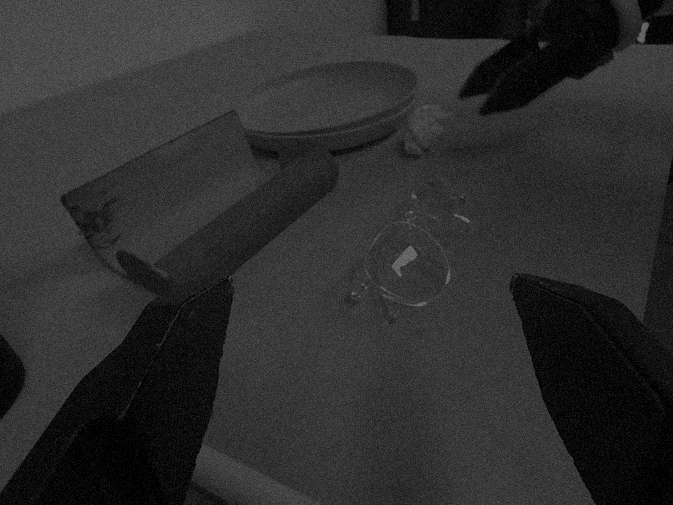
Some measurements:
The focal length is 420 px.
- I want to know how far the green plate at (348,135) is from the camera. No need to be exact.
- About 14 inches
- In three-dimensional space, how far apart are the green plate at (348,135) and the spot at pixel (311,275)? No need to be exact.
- About 7 inches
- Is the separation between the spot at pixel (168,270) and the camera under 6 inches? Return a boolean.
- False
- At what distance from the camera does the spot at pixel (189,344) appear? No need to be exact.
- About 3 inches
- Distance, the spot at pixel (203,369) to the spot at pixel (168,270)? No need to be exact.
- About 6 inches
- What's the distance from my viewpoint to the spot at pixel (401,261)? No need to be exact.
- About 9 inches
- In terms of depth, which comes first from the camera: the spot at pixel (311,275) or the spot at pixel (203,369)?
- The spot at pixel (203,369)
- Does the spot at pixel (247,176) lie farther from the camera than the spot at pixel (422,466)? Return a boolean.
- True
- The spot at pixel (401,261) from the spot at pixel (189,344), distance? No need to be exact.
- About 7 inches
